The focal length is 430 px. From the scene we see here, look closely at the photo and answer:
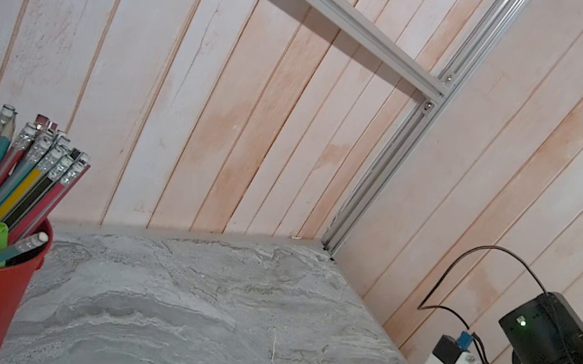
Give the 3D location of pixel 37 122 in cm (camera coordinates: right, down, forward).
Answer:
(-18.5, -4.0, 36.0)

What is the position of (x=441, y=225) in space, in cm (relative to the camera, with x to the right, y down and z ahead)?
(29.6, 8.2, 80.2)

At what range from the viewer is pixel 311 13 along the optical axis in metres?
0.602

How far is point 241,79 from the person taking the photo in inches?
23.93

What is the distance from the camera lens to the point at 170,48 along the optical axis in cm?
53.3

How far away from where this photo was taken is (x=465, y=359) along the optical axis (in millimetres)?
436

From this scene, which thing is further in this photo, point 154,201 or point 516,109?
point 516,109

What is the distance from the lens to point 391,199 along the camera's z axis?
88.0 centimetres

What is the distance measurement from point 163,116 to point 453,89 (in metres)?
0.532

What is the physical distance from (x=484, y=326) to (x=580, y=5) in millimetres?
550

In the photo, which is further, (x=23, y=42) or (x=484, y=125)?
(x=484, y=125)

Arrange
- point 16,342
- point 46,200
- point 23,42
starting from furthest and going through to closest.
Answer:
point 23,42, point 16,342, point 46,200

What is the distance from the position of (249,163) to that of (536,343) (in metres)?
0.476

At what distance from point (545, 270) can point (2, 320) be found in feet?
2.373

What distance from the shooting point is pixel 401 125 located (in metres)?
0.855

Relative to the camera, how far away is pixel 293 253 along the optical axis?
789 millimetres

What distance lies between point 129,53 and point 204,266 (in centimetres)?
27.4

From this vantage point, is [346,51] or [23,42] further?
[346,51]

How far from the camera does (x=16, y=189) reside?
34.1 cm

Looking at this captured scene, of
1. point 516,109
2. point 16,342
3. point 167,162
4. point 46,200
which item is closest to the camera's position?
point 46,200

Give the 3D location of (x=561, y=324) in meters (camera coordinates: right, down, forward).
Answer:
(0.255, 0.126, 0.363)

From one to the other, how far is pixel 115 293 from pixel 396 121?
572 mm

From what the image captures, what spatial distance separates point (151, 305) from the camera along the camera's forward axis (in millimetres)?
524
